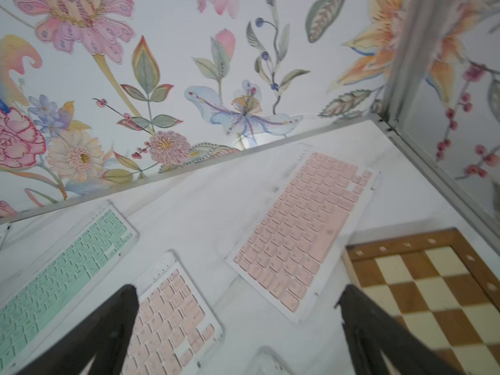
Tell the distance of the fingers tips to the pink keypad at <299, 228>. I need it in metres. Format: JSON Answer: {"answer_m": 0.234}
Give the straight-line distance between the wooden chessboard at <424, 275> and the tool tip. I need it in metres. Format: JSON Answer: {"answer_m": 0.232}
